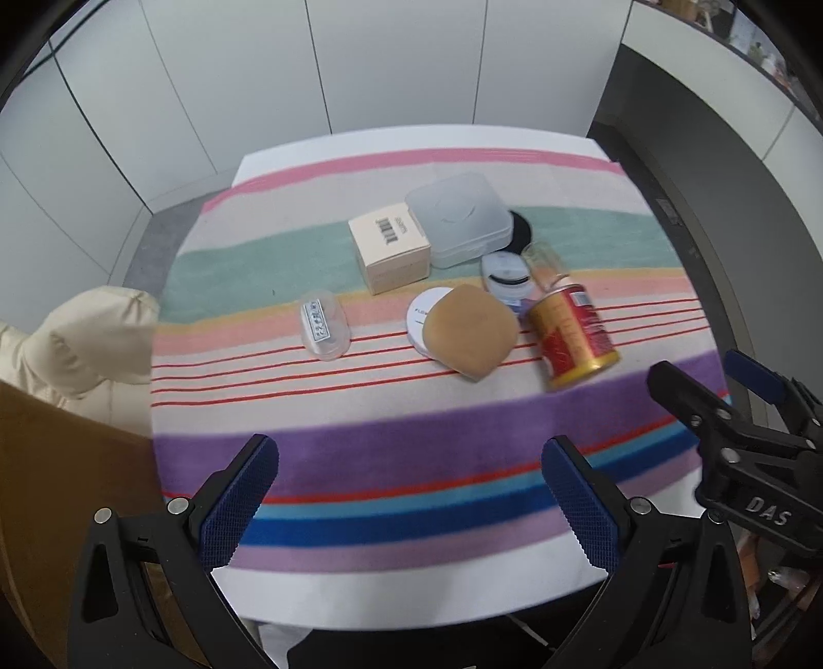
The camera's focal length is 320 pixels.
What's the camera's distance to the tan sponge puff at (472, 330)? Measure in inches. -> 8.0 in
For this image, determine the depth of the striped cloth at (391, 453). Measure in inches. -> 8.3 in
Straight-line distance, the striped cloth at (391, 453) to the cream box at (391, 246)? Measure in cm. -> 14.7 cm
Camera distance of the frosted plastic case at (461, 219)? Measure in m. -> 0.245 m
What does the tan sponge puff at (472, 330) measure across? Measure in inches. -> 2.3 in
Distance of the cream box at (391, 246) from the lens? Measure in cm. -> 22.2 cm
